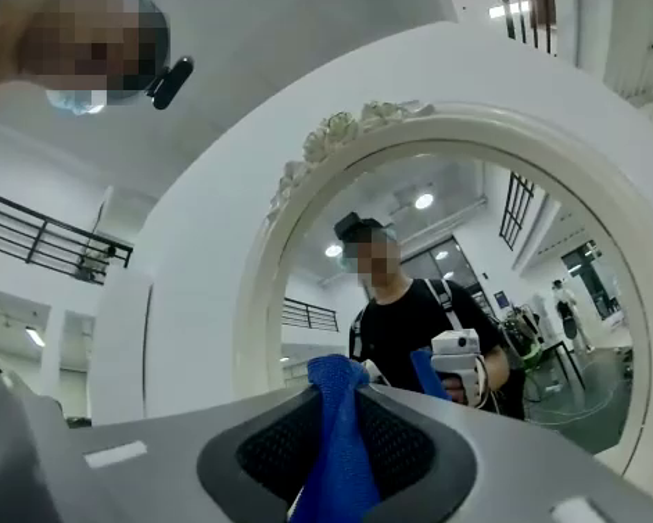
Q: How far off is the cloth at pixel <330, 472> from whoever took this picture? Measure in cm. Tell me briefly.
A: Around 7.0 cm.
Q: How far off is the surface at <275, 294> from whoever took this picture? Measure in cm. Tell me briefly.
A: Around 34.5 cm.
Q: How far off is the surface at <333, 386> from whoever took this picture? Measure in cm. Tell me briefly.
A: Around 9.5 cm.
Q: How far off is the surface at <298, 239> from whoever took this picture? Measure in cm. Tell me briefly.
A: Around 36.9 cm.
